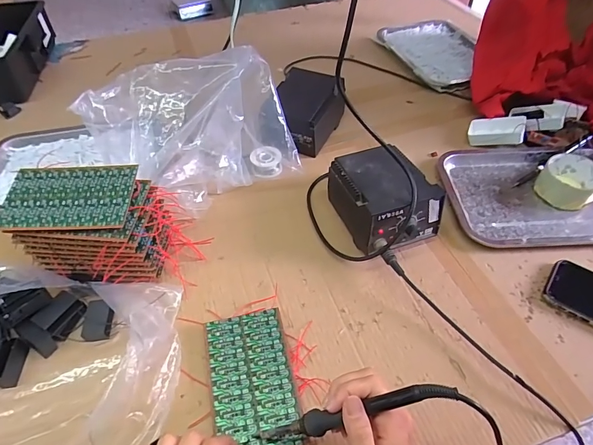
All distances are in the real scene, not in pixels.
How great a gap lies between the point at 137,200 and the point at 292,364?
0.279m

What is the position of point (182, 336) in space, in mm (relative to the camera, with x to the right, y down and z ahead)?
(-141, 141, 481)

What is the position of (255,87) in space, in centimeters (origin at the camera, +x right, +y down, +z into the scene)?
(-6.3, -20.7, 59.6)

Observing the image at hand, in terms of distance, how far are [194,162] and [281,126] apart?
0.151 m

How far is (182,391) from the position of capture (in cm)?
44.1

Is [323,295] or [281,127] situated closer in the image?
[323,295]

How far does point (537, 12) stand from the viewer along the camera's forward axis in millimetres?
703

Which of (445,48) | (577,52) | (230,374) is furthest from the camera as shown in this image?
(445,48)

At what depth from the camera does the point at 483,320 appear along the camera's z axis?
49.0cm

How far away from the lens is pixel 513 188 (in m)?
0.637

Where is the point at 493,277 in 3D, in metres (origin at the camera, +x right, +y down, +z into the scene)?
(0.268, 0.075, 0.529)

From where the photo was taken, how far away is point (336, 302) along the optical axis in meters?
0.516

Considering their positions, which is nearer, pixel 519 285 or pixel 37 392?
pixel 37 392

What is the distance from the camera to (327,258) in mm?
560

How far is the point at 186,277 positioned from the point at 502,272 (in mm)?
437

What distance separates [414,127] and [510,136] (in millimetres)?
171

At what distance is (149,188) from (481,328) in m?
0.460

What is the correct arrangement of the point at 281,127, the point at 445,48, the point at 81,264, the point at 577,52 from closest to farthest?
the point at 81,264, the point at 281,127, the point at 577,52, the point at 445,48

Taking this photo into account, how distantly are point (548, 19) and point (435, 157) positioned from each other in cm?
34.0

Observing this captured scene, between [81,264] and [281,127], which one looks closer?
[81,264]

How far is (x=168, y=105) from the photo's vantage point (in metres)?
0.596

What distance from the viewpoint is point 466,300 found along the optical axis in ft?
1.657

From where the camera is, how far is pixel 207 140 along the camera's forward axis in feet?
2.017
